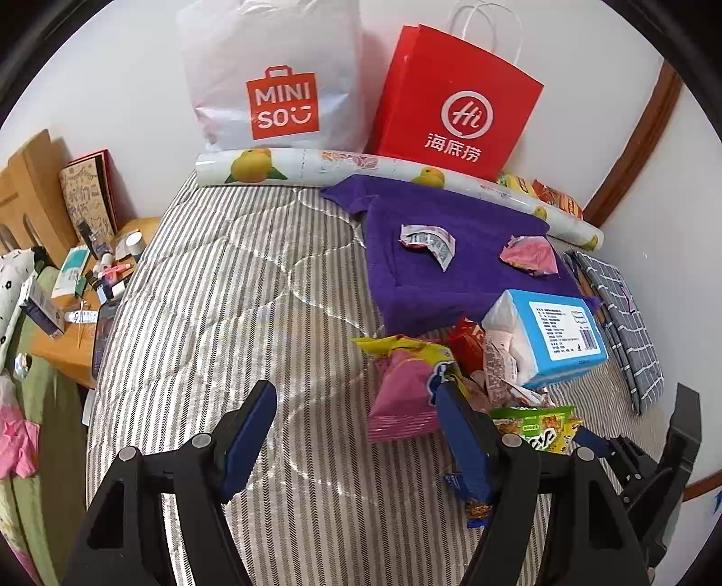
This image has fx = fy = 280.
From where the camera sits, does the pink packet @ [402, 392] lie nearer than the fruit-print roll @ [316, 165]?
yes

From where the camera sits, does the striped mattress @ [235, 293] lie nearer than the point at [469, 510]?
no

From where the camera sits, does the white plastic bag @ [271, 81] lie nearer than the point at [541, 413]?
no

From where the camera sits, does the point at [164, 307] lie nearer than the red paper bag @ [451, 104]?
yes

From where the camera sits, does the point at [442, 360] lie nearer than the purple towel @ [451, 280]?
yes

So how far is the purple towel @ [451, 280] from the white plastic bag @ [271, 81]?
33.3 cm

